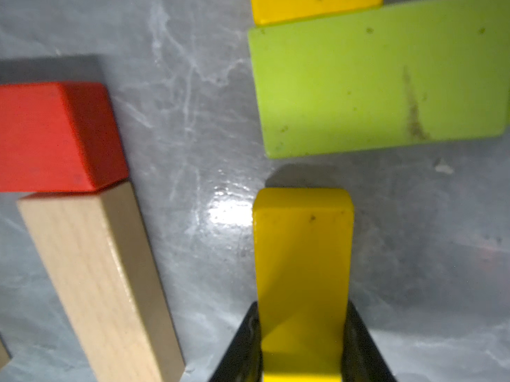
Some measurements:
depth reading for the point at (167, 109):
8.0 centimeters
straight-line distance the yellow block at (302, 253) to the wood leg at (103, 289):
7.3 centimeters
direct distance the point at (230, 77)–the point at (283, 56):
2.3 centimeters
